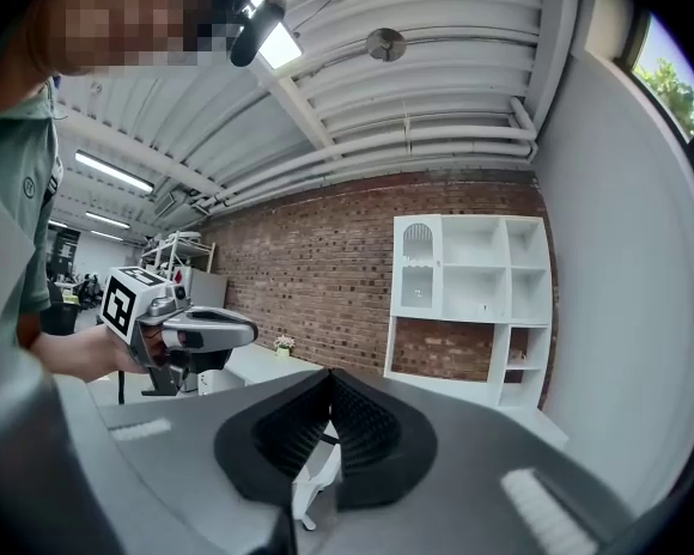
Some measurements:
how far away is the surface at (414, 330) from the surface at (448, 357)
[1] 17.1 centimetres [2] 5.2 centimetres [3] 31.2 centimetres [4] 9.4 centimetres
[3]
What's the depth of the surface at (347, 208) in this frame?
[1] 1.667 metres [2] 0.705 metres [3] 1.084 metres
[1]
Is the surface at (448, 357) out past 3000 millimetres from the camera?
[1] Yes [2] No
[2]
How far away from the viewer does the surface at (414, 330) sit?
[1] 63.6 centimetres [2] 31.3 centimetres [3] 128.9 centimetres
[3]
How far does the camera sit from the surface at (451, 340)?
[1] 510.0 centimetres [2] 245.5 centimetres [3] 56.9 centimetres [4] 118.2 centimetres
[4]
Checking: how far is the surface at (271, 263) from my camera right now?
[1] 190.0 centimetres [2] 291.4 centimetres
[1]
